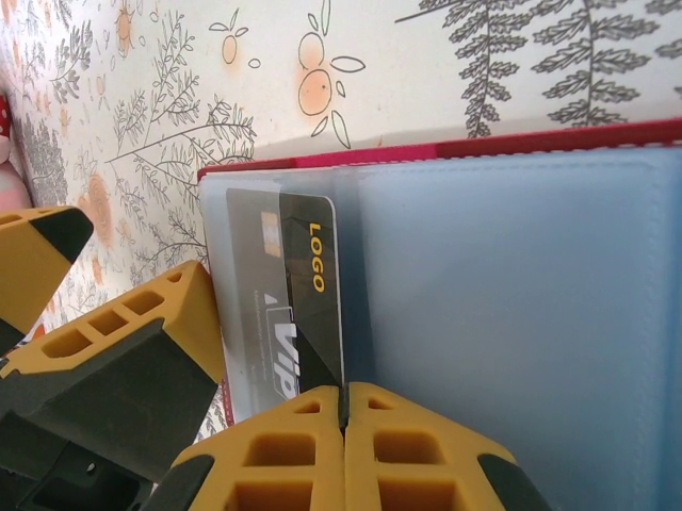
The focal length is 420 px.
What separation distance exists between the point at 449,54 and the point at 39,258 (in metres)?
0.202

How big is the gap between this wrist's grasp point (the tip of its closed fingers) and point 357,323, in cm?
2.0

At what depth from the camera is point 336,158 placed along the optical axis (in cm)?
10.4

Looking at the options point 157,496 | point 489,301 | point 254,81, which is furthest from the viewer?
point 254,81

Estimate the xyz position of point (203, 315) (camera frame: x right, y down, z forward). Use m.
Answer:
(-0.046, 0.020, 0.138)

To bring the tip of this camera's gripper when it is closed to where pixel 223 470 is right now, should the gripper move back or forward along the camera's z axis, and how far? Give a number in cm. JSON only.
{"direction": "back", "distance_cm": 3.4}

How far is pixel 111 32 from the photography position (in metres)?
0.197

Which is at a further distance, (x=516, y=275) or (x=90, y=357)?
(x=90, y=357)

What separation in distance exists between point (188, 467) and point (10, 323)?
7.31 inches

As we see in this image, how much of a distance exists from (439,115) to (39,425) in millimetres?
114

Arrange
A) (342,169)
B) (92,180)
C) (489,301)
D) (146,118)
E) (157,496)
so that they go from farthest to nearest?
(92,180) > (146,118) > (342,169) > (489,301) > (157,496)

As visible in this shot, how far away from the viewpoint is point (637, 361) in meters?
0.062

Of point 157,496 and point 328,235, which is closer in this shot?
point 157,496

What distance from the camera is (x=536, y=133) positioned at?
0.069 meters

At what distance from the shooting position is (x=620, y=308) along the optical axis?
0.205 feet

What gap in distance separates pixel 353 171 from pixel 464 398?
54 mm

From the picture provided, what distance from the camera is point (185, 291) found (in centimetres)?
13.3

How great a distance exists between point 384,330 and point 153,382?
0.069 meters

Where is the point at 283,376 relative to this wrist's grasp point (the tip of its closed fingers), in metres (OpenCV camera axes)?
(-0.017, 0.000, 0.024)

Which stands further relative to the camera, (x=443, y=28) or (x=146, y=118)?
(x=146, y=118)

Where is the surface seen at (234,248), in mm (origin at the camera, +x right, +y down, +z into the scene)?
(-33, -2, 129)

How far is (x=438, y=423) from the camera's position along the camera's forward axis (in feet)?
0.239

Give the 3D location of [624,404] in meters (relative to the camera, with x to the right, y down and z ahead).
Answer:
(0.044, 0.023, 0.065)

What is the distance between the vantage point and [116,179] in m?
0.230

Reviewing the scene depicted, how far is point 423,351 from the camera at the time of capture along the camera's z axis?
9.1cm

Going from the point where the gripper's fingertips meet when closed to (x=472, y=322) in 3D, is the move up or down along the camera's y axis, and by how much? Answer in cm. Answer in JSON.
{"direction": "up", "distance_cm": 2.1}

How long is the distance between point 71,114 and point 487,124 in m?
0.288
